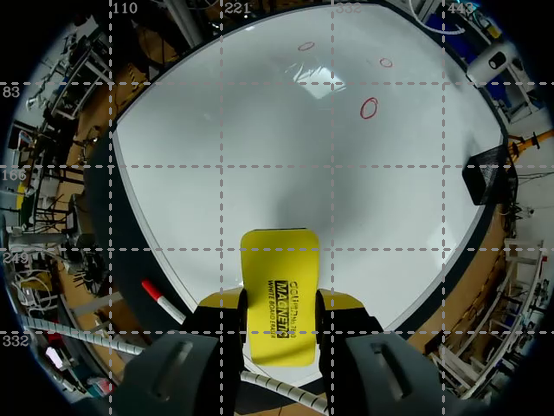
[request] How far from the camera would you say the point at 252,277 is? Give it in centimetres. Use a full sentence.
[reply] The point at 252,277 sits 11.4 cm from the camera.
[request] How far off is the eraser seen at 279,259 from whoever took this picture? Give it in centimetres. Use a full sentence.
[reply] The photo places the eraser seen at 279,259 at a depth of 11.3 cm.
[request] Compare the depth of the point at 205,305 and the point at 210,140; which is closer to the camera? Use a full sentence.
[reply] Between the point at 205,305 and the point at 210,140, the one more in the foreground is the point at 205,305.
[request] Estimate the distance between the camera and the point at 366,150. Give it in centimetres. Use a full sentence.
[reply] Measured from the camera, the point at 366,150 is 20.0 cm away.
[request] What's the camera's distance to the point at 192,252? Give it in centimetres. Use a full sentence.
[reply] The scene depth at the point at 192,252 is 20.4 cm.
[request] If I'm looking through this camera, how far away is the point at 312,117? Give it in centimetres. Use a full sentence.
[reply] From the viewpoint of this photo, the point at 312,117 is 20.6 cm away.
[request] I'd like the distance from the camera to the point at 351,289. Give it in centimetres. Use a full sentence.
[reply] The point at 351,289 lies at roughly 19.3 cm from the camera.
